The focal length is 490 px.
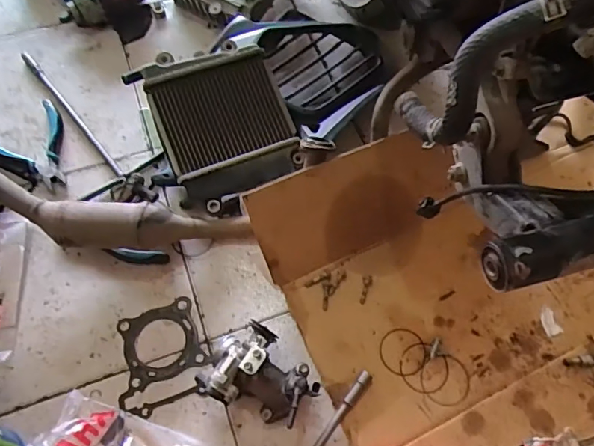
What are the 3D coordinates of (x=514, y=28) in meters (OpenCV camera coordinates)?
(0.139, -0.124, 0.307)

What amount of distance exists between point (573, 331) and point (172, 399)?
0.51 m

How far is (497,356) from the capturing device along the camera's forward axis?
0.59 m

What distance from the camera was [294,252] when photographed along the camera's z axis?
24.63 inches

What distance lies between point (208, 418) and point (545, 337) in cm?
42.6

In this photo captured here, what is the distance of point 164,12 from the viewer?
880 millimetres

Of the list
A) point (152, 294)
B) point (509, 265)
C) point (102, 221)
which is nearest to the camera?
point (509, 265)

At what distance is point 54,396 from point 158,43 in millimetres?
578

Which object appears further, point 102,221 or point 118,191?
point 118,191

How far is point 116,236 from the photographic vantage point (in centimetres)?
58.8

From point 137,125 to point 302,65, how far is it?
0.28 meters

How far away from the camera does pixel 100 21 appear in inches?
33.30

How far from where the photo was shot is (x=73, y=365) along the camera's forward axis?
600mm

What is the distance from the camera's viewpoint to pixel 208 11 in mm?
830

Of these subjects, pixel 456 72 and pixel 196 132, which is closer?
pixel 456 72

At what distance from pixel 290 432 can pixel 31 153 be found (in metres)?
0.54

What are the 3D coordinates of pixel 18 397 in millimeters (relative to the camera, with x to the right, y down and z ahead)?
(-326, 204, 586)

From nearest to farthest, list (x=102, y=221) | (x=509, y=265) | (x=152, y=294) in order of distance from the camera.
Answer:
(x=509, y=265), (x=102, y=221), (x=152, y=294)

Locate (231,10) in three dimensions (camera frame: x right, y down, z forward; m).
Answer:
(-0.107, -0.352, 0.816)

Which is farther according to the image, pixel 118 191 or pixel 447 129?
pixel 118 191

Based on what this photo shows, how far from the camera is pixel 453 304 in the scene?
624mm

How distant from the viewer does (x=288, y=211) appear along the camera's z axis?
23.89 inches

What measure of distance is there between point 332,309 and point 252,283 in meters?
0.11
